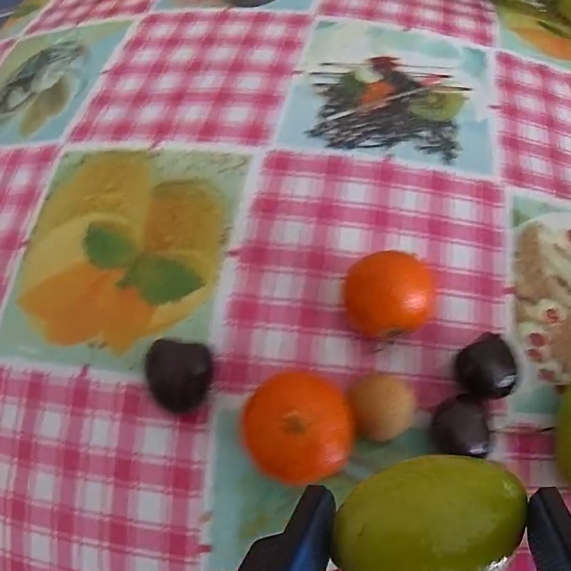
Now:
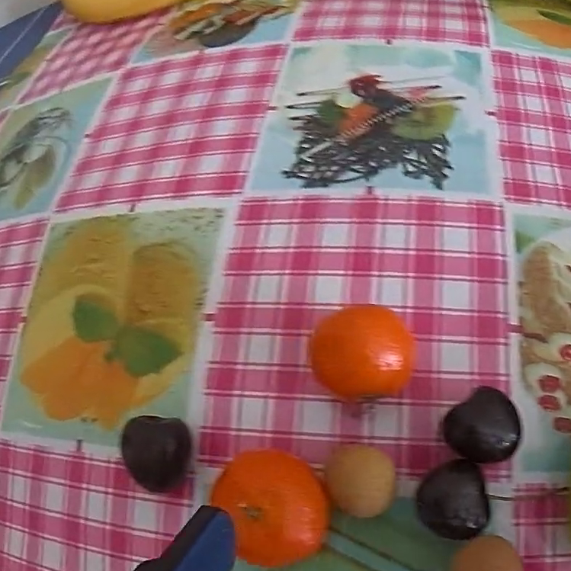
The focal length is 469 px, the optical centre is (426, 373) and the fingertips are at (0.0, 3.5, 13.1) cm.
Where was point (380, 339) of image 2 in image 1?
[405, 283]
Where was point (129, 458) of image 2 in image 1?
[153, 380]
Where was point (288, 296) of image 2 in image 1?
[310, 242]
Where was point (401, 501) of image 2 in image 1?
[409, 431]
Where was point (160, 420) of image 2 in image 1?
[184, 345]
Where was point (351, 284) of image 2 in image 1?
[369, 237]
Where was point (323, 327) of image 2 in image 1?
[355, 268]
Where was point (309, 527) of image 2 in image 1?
[340, 447]
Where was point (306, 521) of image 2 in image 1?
[338, 440]
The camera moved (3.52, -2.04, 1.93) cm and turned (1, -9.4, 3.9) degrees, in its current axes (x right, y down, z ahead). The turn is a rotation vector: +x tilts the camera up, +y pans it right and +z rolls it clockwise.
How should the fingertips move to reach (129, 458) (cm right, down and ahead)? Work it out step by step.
In image 1: (153, 380)
Lens distortion: too large to triangulate
Estimated depth: about 14.3 cm
Right of the camera: about -10.7 cm
Down from the camera: about 3.1 cm
Offset = (right, down, depth) - fingertips = (-10.7, 3.1, 14.3) - (0.0, 3.5, 13.1) = (-10.7, -0.4, 1.2) cm
Is that point where the fingertips would close? no
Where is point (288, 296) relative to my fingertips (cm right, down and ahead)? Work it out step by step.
In image 1: (310, 242)
Lens distortion: small
With the camera's turn undone = (310, 242) rotated by (-1, 9.4, -3.9) degrees = (381, 260)
Shift in x = 381 - 288 = 93 px
Pixels from centre = 381 - 426 = -45 px
Depth = (focal length * move right - pixels from centre * move ahead) / shift = (469 * 3.52 - (-45) * 1.93) / 93 = (1650.88 - (-86.85)) / 93 = 1737.73 / 93 = 18.7 cm
Right of the camera: about -5.7 cm
Down from the camera: about -3.2 cm
Offset = (right, down, depth) - fingertips = (-5.7, -3.2, 18.7) - (0.0, 3.5, 13.1) = (-5.7, -6.7, 5.6) cm
Is that point where the fingertips would close? no
